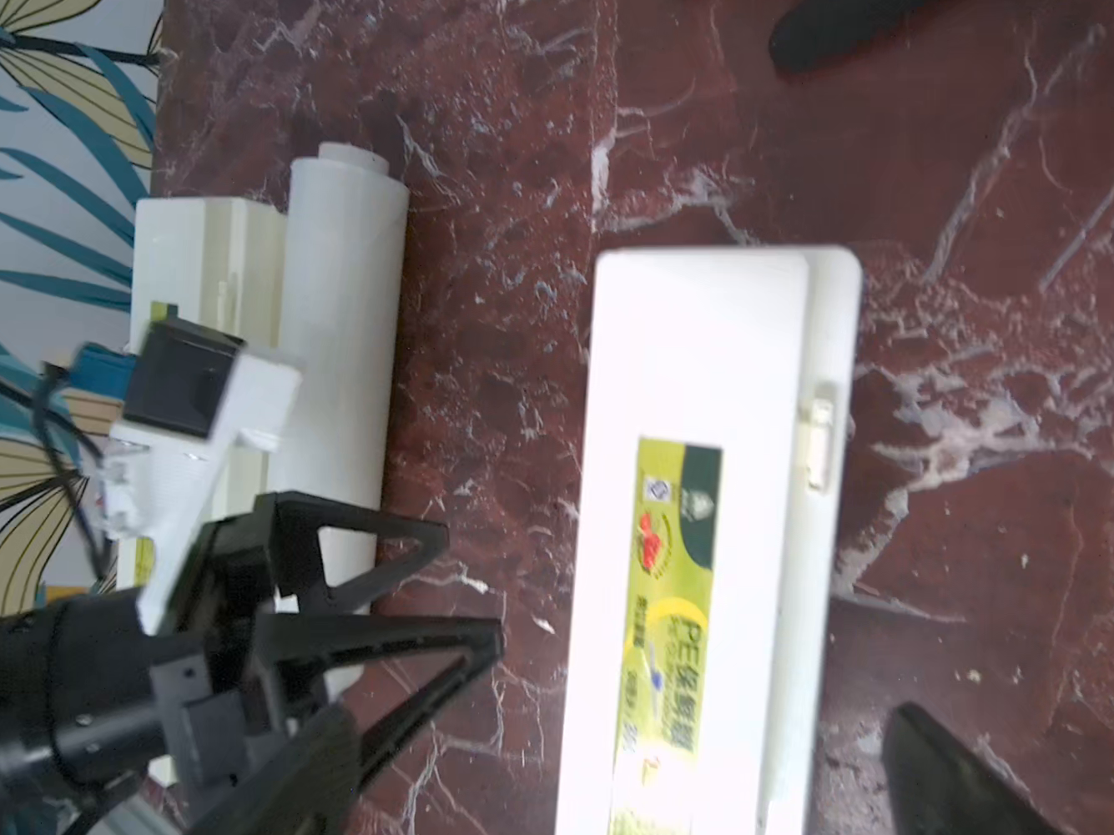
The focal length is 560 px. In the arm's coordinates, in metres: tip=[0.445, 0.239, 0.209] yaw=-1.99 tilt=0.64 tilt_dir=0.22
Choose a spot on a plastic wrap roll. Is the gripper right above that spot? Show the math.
Plastic wrap roll: at (349, 203)
Going straight down, the gripper lands at: (746, 585)
Gap right in the image ≈ -0.235 m
Gap up in the image ≈ 0.171 m
Image right, in the arm's axes = (cos(yaw), sin(yaw)) = (cos(-1.99), sin(-1.99)) = (-0.407, -0.913)
Image up, in the arm's axes = (-sin(yaw), cos(yaw)) = (0.913, -0.407)
Move = gap right * image right + gap up * image up = -0.235 * (-0.407, -0.913) + 0.171 * (0.913, -0.407) = (0.252, 0.145) m
New position = tip + move = (0.445, 0.239) + (0.252, 0.145) = (0.697, 0.384) m
Length of the move = sqrt(0.252^2 + 0.145^2) = 0.291 m
Lined up (within 0.02 m)? 0.291 >= 0.02, so no
